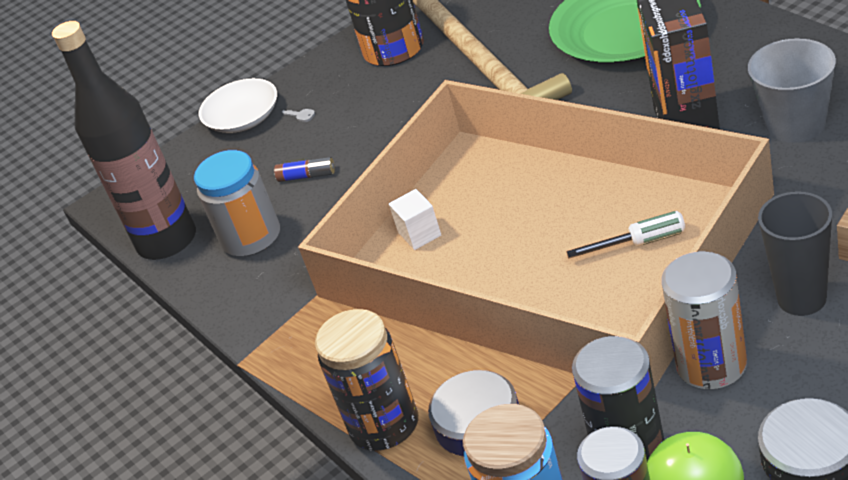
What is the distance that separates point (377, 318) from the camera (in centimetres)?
129.1

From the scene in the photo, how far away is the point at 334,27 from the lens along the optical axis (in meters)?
3.42

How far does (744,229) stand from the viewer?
143.2 cm

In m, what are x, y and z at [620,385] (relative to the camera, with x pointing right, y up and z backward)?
(0.165, -0.122, -1.176)

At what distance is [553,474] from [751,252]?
40.2 cm

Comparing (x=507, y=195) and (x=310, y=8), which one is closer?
(x=507, y=195)

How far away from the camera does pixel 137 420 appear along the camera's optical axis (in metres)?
2.57

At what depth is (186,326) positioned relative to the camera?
1.58 m

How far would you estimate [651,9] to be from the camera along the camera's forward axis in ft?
4.93

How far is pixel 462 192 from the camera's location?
1.60 metres

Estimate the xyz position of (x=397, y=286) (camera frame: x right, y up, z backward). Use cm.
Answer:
(-2.7, -4.7, -142.9)

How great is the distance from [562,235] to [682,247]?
132 millimetres

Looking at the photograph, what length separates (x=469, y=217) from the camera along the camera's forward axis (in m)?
1.57

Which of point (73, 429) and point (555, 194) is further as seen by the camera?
point (73, 429)

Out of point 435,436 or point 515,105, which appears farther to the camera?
point 515,105

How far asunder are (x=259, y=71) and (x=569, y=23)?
1675mm

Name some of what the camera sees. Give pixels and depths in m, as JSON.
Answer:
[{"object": "cup", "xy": [798, 255], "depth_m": 1.286}]

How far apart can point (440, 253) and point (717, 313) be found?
384 mm
